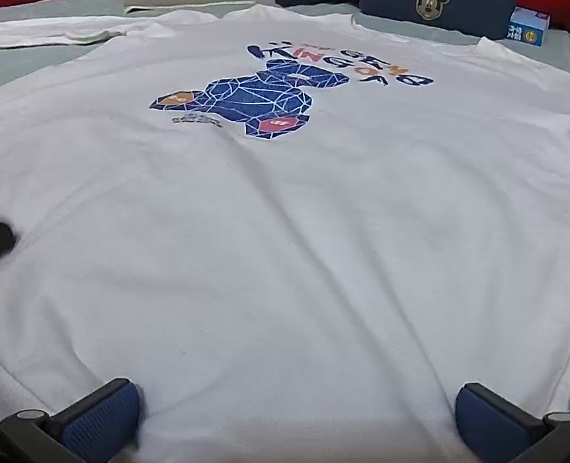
please estimate depth for the spot at (188, 102)
Use cm. Roughly is fine. Leave out the unit.
=> 30
So how far is the spot at (79, 364) from the spot at (295, 62) in cm? Roughly is fine. Leave out the unit.
=> 28
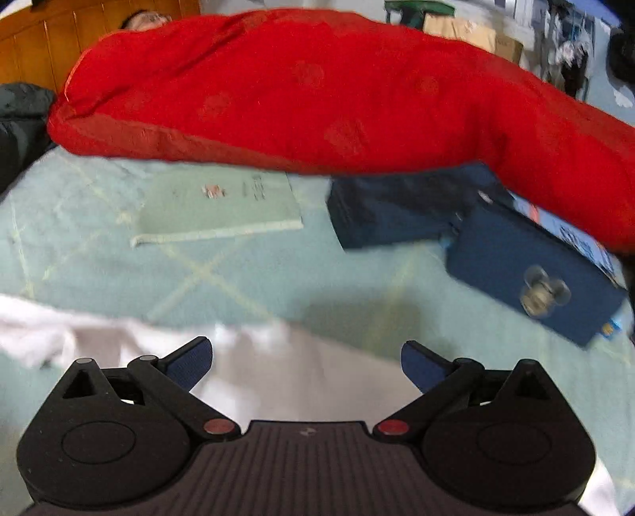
please estimate depth for the spot at (402, 355)
Use cm. Roughly is fine. Leave out the unit.
=> 12
So how far is the spot at (421, 32) from the spot at (165, 54) in cm? Roughly is fine. Leave out the unit.
=> 53
